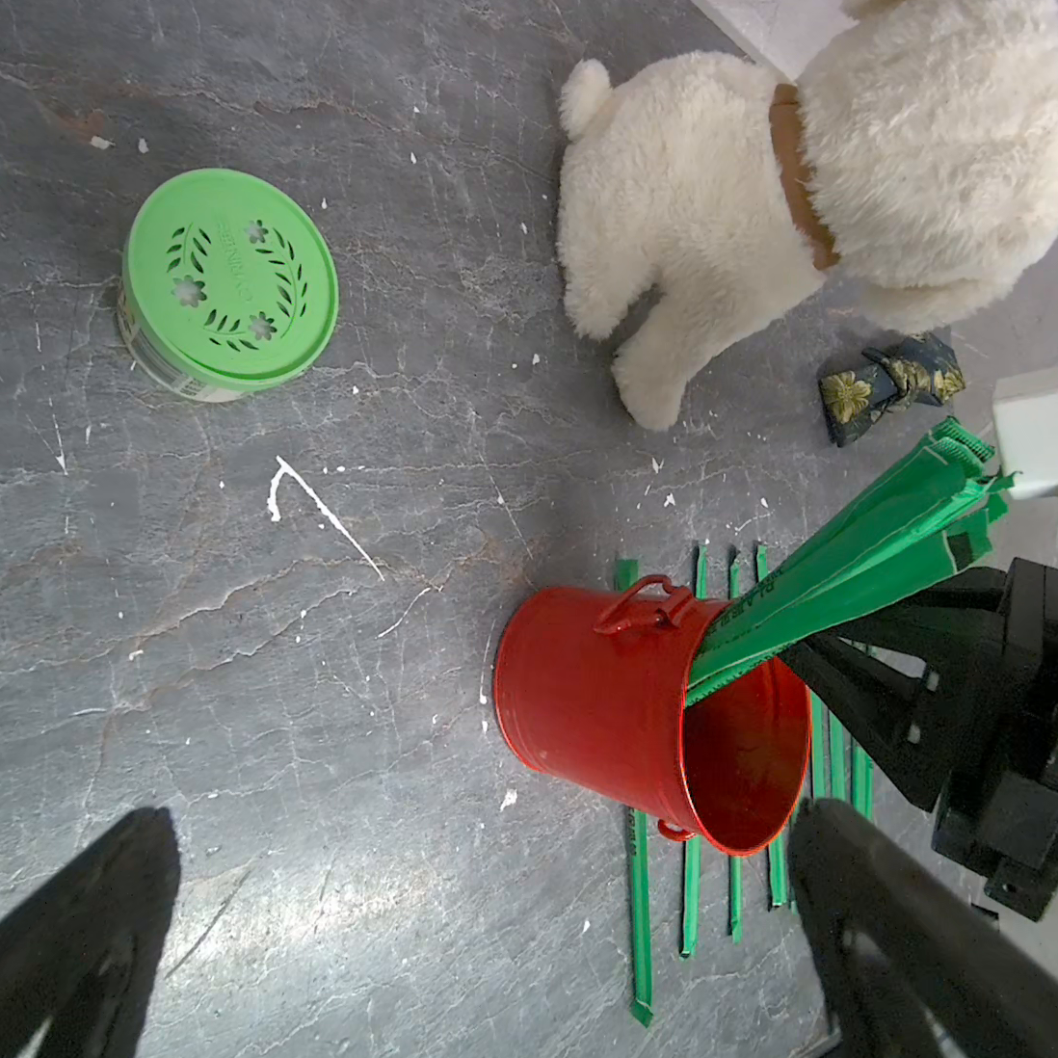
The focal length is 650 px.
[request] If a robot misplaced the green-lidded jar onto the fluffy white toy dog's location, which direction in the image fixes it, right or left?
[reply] Left
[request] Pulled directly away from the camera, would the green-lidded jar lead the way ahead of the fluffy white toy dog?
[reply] No
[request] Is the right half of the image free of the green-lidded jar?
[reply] Yes
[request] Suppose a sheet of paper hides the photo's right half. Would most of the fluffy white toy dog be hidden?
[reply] Yes
